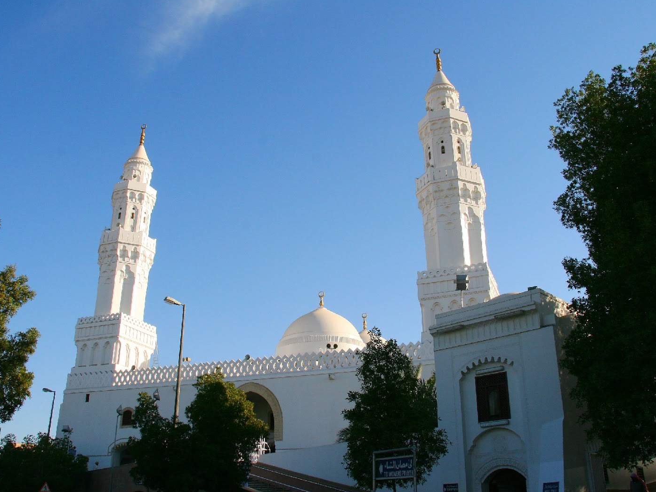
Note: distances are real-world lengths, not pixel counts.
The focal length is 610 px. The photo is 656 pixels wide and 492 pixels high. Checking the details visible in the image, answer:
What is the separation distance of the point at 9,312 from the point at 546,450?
1259cm

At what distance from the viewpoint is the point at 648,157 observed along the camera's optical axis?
12.8 m

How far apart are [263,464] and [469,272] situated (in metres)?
12.0

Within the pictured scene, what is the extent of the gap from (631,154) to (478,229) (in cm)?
1621

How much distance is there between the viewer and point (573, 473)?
13467mm

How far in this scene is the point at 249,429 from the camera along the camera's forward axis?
653 inches

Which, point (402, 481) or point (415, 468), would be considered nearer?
point (415, 468)

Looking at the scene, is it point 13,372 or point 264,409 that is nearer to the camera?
point 13,372

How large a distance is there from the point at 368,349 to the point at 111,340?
19.6 m

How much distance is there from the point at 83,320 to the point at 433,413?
22.9 metres

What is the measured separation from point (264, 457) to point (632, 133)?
16.3m

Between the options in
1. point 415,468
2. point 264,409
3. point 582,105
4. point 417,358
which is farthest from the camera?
point 264,409

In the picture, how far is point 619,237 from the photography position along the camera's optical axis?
1182 cm

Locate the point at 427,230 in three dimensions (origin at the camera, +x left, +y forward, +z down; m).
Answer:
(-4.87, 29.99, -0.73)

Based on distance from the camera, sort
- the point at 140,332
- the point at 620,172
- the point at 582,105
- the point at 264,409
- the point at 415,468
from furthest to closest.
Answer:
the point at 140,332, the point at 264,409, the point at 582,105, the point at 620,172, the point at 415,468

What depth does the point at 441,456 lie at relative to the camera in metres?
15.7

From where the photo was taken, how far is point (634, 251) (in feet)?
37.9

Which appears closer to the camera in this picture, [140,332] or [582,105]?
[582,105]

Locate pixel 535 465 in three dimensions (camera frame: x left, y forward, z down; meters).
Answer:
(-4.64, 13.75, 4.92)

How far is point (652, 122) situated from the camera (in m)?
13.2

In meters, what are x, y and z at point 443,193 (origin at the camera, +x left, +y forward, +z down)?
(-5.56, 29.51, -2.51)

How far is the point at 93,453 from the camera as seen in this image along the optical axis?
28410 mm

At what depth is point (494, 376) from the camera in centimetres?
1536
